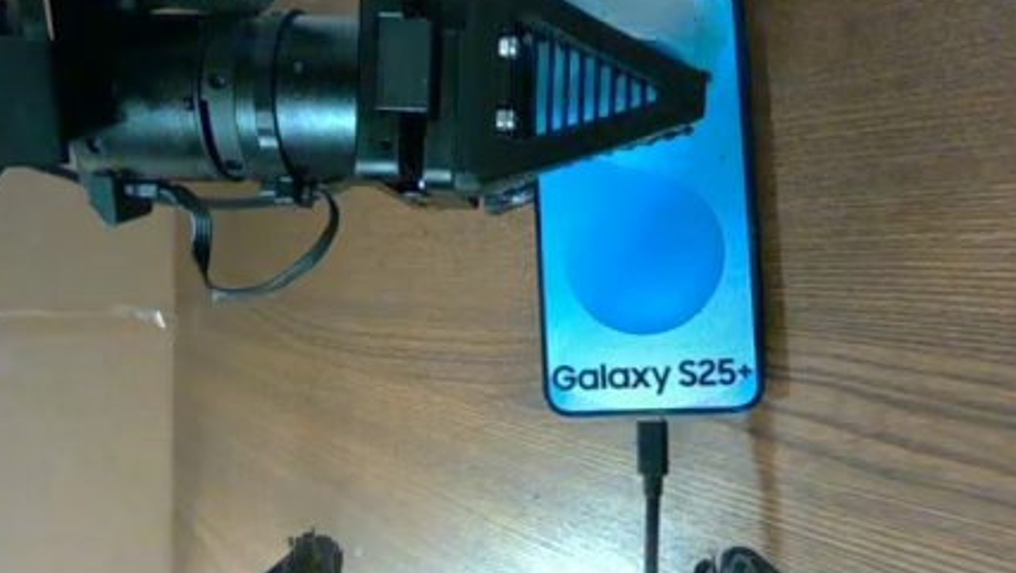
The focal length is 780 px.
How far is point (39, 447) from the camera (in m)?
0.778
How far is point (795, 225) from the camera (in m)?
0.253
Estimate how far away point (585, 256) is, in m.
0.281
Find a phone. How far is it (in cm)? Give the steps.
Location: (645, 211)
Opposite edges: (536, 191), (751, 179)
Span in the image = sqrt((751 - 536)^2 + (191 - 179)^2) = 215 px
Real span ≈ 7.8 cm
Distance from the camera = focal length * real span / span in the image = 780 * 7.8 / 215 = 28.3 cm
